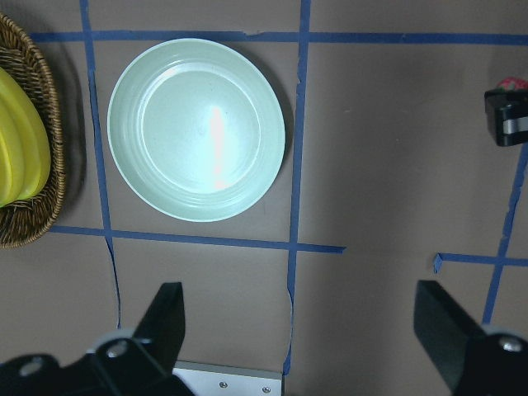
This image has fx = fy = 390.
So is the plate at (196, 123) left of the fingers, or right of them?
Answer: That's left.
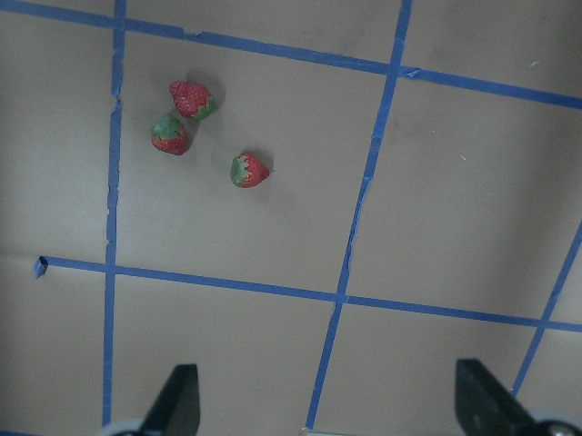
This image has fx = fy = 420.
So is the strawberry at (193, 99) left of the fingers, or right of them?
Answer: That's left.
